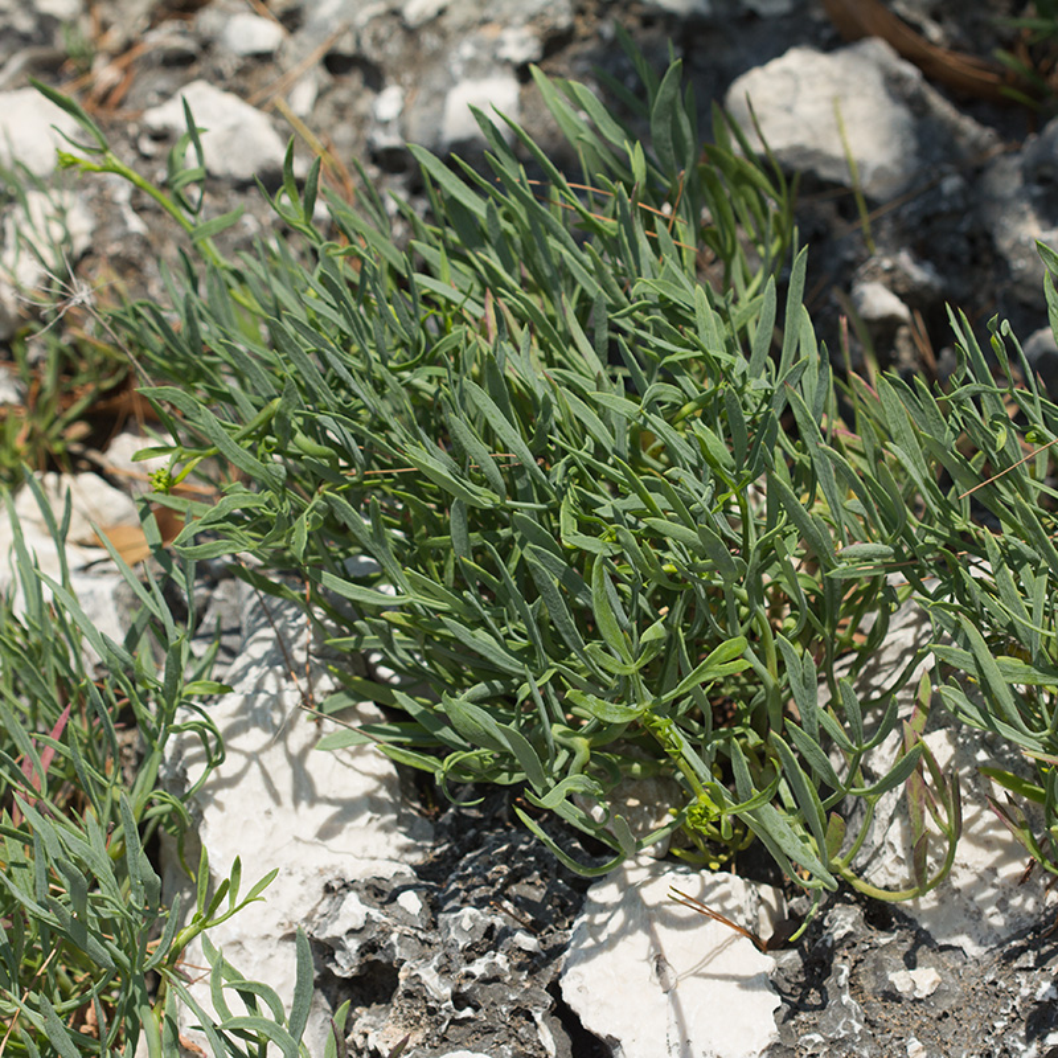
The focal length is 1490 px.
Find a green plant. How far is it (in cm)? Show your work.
Position in the image: (553, 482)
Edges: (70, 105), (910, 892)
Span in the image = sqrt((910 - 70)**2 + (892 - 105)**2) = 1151 px
Actual span ~ 45.2 cm
Distance from the camera = focal length * actual span / span in the image = 1490 * 45.2 / 1151 = 58.5 cm
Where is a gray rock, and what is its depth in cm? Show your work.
Position in the image: (865, 113)
Edges: (730, 89), (989, 142)
Span in the image = sqrt((989 - 730)**2 + (142 - 89)**2) = 264 px
Actual span ~ 13.5 cm
Distance from the camera = focal length * actual span / span in the image = 1490 * 13.5 / 264 = 76.2 cm
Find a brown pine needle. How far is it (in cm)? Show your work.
Position in the image: (717, 917)
Edges: (669, 890), (767, 947)
Span in the image = sqrt((767 - 669)**2 + (947 - 890)**2) = 113 px
Actual span ~ 4.2 cm
Distance from the camera = focal length * actual span / span in the image = 1490 * 4.2 / 113 = 55.4 cm
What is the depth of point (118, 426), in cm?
85.2
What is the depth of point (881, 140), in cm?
75.3
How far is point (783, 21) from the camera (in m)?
0.824
